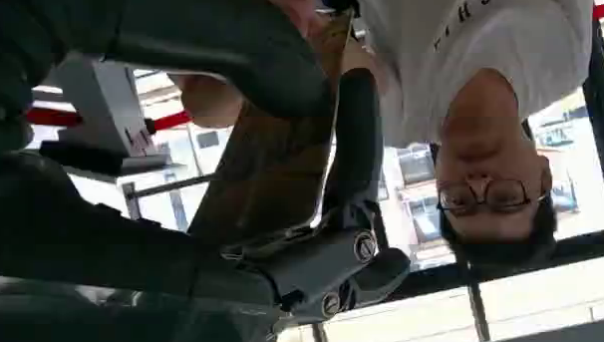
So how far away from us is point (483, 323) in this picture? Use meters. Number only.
3.644
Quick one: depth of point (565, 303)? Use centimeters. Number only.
350.7
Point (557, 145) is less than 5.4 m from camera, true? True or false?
True.
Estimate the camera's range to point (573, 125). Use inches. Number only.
125.3
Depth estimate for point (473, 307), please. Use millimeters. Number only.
3606
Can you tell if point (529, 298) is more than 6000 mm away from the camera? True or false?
False.
